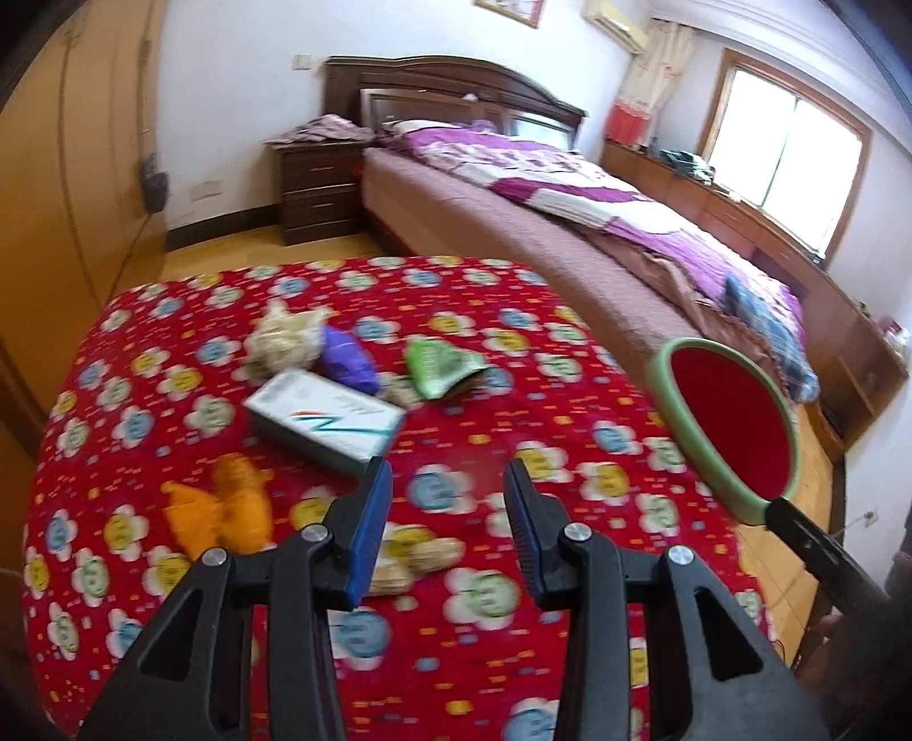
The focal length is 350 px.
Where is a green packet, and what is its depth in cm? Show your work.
Location: (442, 369)
Opposite edges: (404, 357), (476, 385)
Size in the image = √((476 - 404)² + (385 - 357)²) = 77 px
Physical size ≈ 6.0 cm
Distance = focal length · physical size / size in the image = 350 · 6.0 / 77 = 27.3 cm
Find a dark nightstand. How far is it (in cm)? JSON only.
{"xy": [318, 178], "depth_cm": 136.1}
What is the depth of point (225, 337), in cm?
26.4
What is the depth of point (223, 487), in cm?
15.7
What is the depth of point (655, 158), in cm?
228.5
